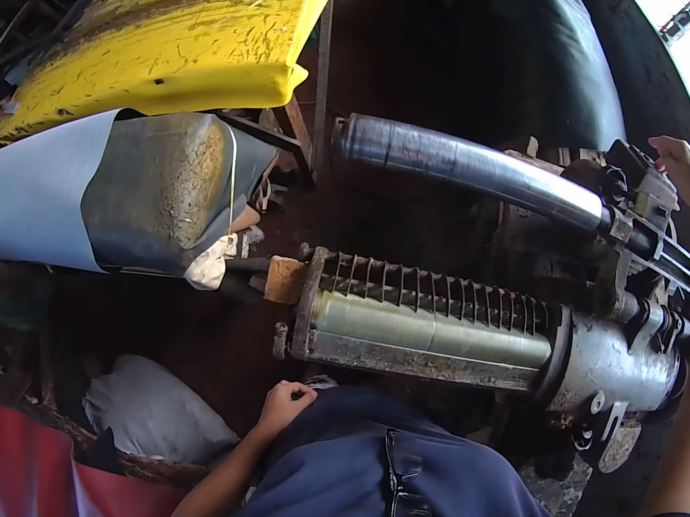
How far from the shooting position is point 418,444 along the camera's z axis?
22.9 centimetres

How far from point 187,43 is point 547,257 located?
32.36 inches

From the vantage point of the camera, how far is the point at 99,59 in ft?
1.741

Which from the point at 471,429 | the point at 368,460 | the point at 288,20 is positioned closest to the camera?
the point at 368,460

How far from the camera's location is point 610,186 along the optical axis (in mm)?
297

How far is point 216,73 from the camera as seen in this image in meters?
0.508

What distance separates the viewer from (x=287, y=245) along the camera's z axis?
127.6cm

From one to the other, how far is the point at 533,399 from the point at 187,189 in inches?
22.84

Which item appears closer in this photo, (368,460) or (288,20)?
(368,460)

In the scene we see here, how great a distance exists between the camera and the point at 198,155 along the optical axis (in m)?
0.498

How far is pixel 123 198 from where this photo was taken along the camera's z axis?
46.7 centimetres

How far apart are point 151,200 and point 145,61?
37.9cm

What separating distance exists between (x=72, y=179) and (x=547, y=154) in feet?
3.257

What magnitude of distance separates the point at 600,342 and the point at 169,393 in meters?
1.355

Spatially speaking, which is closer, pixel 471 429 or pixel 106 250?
pixel 106 250

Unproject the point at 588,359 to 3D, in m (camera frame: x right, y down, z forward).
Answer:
(0.268, 0.099, 0.256)

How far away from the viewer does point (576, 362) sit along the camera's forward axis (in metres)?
0.254

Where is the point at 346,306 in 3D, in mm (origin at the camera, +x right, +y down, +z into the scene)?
(1, 40, 262)

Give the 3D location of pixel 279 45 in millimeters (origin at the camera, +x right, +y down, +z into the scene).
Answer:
(-114, -417, 501)

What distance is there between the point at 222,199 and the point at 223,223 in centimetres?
5.5

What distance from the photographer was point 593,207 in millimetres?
220

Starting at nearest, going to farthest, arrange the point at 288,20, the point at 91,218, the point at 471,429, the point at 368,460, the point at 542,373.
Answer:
1. the point at 368,460
2. the point at 542,373
3. the point at 91,218
4. the point at 288,20
5. the point at 471,429

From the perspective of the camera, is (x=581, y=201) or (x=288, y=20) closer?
(x=581, y=201)
